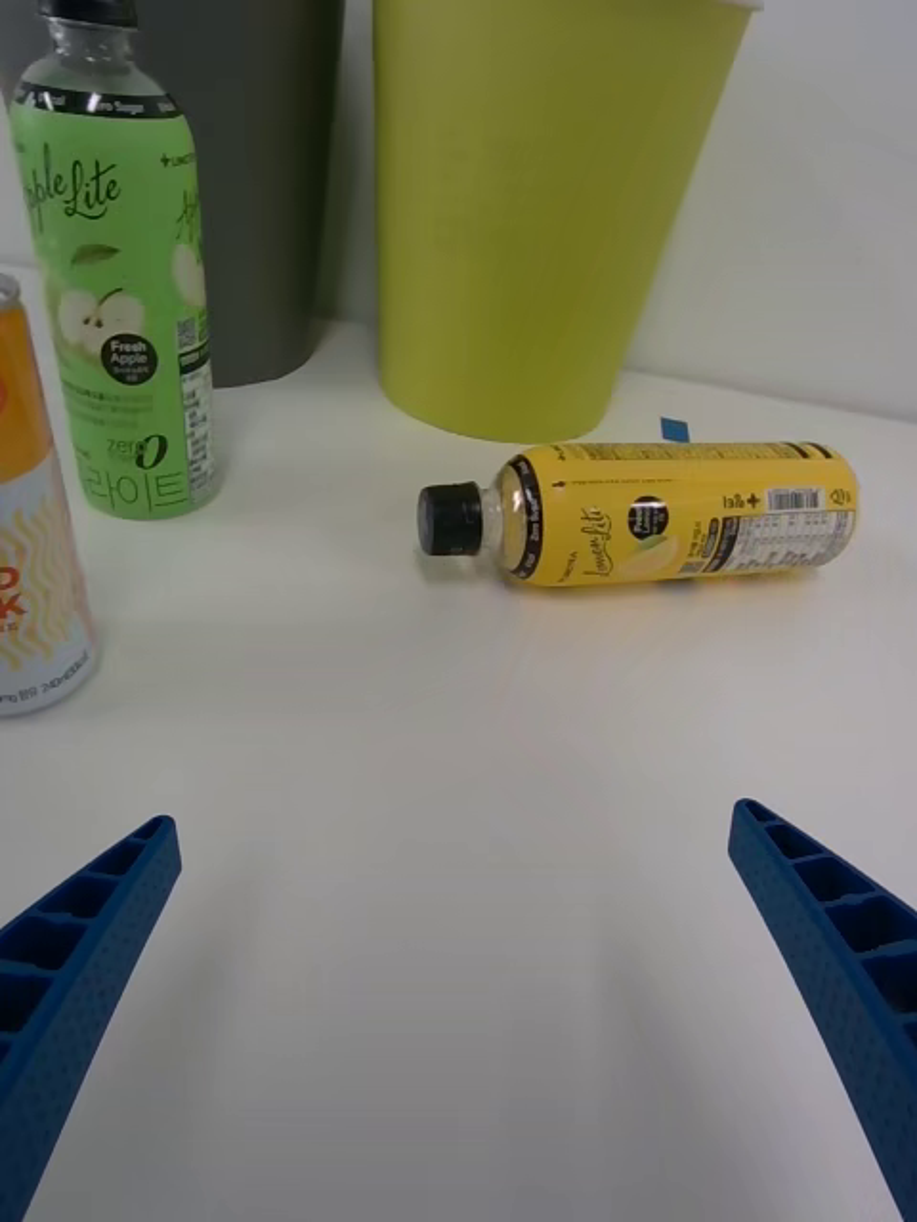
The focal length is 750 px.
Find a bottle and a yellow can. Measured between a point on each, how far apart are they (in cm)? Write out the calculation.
Bottle: pixel (115, 287), depth ≈ 28.4 cm
Yellow can: pixel (650, 512), depth ≈ 31.9 cm
Offset across the image ≈ 22.8 cm
Depth offset = 31.9 - 28.4 = 3.5 cm
Straight-line distance = √(offset across the image² + depth offset²) = √(22.8² + 3.5²) = 23.1 cm
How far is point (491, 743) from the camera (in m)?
0.272
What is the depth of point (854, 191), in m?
0.506
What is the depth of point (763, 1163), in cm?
17.9
